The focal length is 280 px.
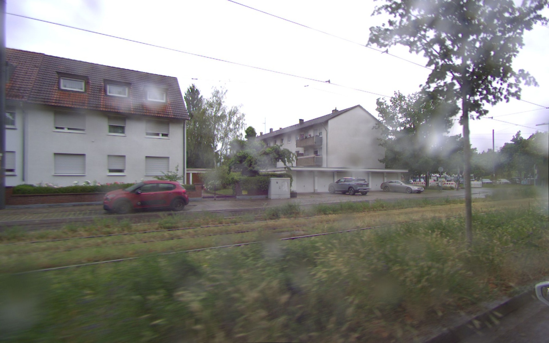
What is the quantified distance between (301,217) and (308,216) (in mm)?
413

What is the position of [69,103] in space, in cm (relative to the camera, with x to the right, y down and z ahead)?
(-1400, -452, 1900)

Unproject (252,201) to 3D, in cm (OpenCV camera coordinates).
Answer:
(-153, 171, 1805)

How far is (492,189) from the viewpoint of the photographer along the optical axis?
22.5 metres

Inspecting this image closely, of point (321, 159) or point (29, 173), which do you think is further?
point (321, 159)

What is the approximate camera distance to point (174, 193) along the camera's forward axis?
14401 millimetres

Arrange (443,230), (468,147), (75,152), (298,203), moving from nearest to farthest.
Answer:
(443,230) → (298,203) → (75,152) → (468,147)

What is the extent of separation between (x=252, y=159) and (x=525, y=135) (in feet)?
182

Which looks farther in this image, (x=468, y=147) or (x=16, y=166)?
(x=468, y=147)

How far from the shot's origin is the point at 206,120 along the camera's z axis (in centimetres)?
3972

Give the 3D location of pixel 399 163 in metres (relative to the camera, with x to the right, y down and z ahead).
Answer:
(16.60, -1.24, 38.00)

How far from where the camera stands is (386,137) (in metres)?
41.7

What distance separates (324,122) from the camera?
38.9 metres

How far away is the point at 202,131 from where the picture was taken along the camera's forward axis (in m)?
41.3

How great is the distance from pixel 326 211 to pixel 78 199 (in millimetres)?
13541

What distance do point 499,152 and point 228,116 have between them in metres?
53.0

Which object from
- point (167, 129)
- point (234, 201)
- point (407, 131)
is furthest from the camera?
point (407, 131)

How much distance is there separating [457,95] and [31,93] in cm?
2371

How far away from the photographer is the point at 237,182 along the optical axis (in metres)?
20.3

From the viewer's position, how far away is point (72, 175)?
19.5m

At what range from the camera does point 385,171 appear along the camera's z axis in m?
35.8

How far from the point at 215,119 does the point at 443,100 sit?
37063mm

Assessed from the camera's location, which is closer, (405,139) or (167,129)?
(167,129)
